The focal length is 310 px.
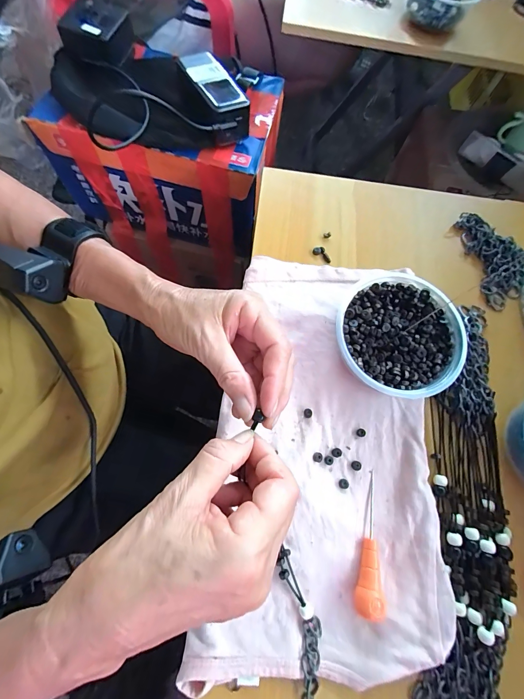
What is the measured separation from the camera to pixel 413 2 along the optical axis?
0.448 meters

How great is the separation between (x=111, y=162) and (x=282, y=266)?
0.339m

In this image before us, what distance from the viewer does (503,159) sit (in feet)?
1.772

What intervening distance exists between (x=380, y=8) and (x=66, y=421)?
0.717 metres

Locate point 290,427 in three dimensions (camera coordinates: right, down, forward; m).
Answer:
(0.026, 0.069, 0.276)

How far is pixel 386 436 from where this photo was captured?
0.283 m

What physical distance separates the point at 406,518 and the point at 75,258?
1.135 feet

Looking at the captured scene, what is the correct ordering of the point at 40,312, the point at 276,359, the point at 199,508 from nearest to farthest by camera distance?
the point at 199,508
the point at 276,359
the point at 40,312

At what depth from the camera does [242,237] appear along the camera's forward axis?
558 mm

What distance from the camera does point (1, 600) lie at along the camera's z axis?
19.2 centimetres

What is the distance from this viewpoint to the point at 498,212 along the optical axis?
38.4cm

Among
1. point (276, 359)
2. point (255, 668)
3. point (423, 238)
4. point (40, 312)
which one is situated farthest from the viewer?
point (423, 238)

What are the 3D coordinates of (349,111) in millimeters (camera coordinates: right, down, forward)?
(326, -887, 1158)

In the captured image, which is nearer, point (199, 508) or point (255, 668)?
point (199, 508)

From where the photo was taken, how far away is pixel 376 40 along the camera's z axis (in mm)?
459

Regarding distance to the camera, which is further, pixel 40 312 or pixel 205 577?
pixel 40 312

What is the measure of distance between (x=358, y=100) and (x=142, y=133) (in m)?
1.094

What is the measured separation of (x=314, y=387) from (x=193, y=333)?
0.428 feet

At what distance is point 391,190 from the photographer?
1.239ft

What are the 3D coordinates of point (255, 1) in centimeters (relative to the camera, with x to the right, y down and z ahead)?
(-1.4, -68.8, 61.4)

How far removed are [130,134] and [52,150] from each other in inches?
5.36

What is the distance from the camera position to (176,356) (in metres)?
0.379

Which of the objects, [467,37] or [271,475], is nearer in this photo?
[271,475]
